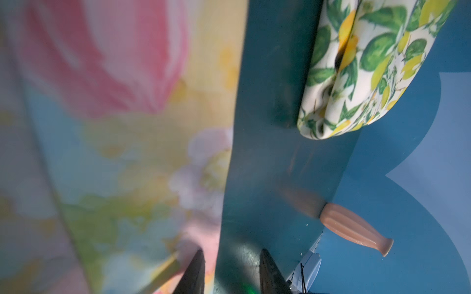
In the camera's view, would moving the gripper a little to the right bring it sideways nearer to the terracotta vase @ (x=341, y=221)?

Yes

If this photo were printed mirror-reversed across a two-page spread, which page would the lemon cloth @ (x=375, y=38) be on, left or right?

Left

